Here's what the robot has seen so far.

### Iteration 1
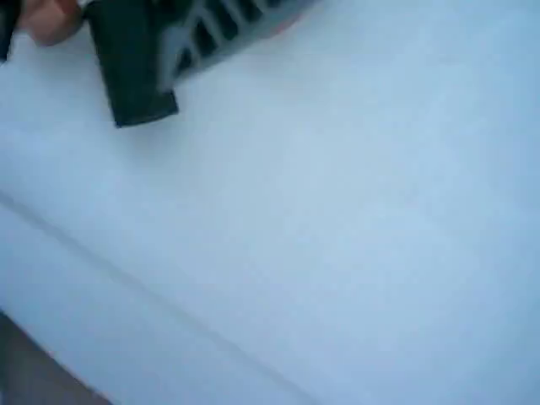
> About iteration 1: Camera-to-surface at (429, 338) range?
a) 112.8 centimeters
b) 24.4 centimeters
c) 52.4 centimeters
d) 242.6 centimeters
b

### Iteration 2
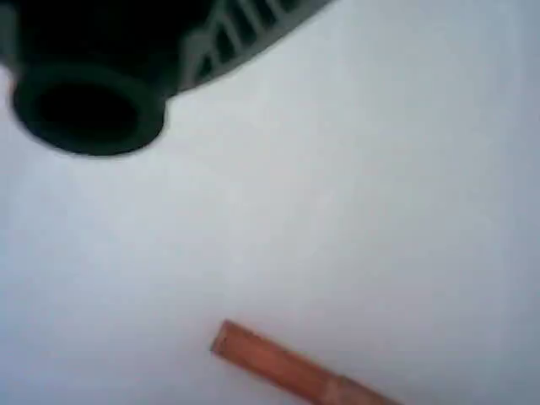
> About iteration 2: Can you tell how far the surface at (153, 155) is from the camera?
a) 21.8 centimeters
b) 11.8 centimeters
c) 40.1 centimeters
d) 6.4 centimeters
a
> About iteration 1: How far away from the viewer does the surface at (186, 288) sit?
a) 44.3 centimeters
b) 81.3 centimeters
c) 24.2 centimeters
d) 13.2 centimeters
c
